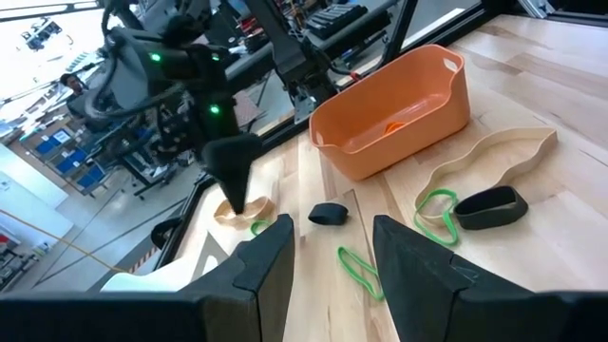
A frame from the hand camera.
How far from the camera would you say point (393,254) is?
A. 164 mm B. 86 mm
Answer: B. 86 mm
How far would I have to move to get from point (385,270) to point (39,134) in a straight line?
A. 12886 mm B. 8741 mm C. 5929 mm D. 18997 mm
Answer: C. 5929 mm
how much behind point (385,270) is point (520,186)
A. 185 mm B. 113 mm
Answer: A. 185 mm
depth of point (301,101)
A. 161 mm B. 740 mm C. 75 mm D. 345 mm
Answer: B. 740 mm
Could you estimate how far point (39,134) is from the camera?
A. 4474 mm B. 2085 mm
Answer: A. 4474 mm
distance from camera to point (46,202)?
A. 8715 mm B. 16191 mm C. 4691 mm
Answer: C. 4691 mm
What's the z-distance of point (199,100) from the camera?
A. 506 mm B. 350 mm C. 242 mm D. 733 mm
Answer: B. 350 mm
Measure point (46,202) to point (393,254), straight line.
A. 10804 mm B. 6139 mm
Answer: B. 6139 mm
